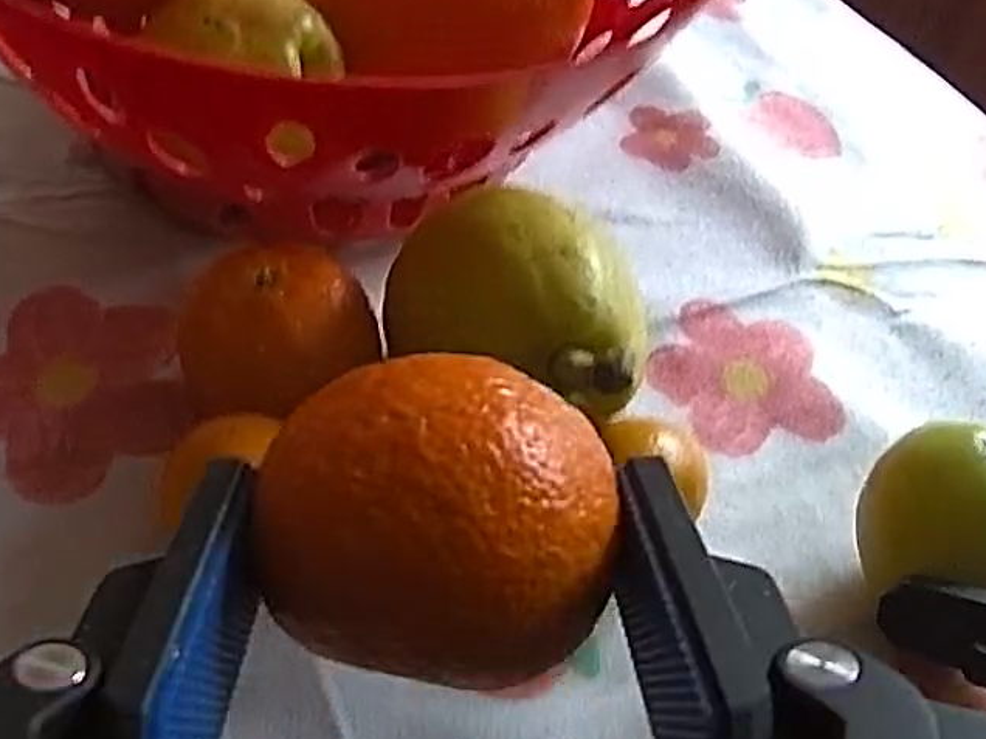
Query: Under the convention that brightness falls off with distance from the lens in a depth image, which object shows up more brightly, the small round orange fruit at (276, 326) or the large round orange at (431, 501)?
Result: the large round orange
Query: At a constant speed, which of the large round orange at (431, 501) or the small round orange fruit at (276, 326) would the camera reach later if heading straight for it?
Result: the small round orange fruit
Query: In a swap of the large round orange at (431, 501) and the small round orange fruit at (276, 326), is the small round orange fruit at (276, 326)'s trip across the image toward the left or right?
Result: right
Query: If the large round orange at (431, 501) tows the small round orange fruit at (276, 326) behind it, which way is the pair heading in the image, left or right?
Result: right
